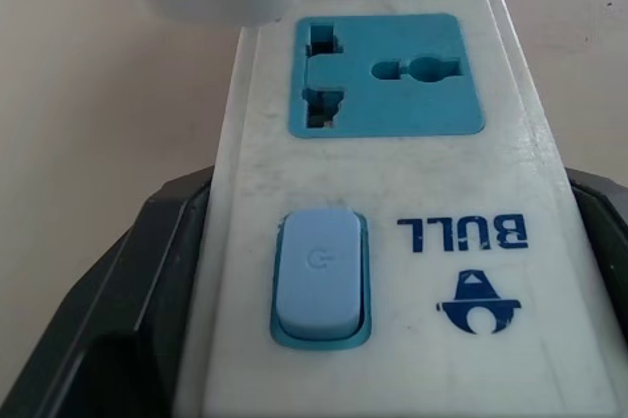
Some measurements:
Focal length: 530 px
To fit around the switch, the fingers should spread 1.1cm.
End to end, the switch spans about 1.7cm.
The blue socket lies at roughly 9.9cm from the camera.
